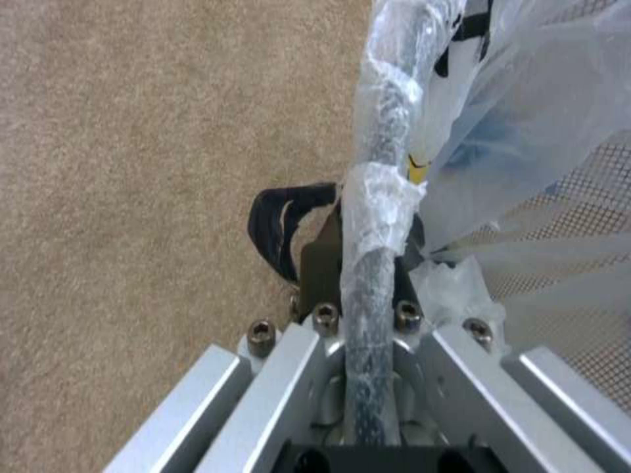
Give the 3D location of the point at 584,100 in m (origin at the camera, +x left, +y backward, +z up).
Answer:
(-0.144, -0.169, 0.055)

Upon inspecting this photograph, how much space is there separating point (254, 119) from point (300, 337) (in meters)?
0.31

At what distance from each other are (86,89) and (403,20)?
0.35 meters

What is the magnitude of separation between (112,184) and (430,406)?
32.6cm

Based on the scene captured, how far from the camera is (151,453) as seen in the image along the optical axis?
63mm

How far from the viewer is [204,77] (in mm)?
354

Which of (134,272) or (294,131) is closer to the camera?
(134,272)

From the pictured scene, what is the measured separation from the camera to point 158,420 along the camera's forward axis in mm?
68

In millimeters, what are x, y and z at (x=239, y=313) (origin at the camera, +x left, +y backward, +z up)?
(77, -324, -57)

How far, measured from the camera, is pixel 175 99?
341 millimetres

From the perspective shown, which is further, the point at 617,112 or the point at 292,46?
the point at 292,46

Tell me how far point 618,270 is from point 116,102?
431 mm

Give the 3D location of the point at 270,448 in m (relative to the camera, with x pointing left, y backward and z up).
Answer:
(0.009, -0.065, -0.032)

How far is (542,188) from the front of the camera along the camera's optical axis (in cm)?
21.3

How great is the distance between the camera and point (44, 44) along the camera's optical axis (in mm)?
320

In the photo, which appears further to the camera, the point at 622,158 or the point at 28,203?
the point at 28,203

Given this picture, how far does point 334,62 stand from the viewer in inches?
15.93

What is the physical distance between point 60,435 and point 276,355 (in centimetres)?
29.1

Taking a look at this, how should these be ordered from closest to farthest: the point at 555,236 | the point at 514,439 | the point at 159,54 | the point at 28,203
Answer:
the point at 514,439 < the point at 555,236 < the point at 28,203 < the point at 159,54

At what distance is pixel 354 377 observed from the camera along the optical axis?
0.299ft

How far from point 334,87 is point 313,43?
0.169 feet

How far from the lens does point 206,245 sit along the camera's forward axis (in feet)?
1.06

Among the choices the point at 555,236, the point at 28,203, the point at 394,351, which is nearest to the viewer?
the point at 394,351
